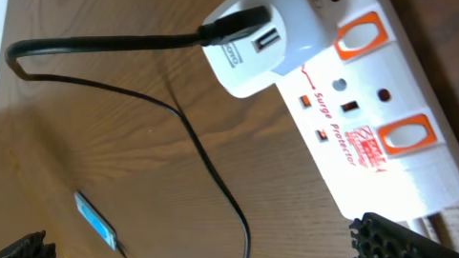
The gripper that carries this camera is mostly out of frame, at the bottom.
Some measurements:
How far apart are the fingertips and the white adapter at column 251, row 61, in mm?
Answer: The Euclidean distance from the gripper fingertips to the white adapter at column 251, row 61 is 97 mm.
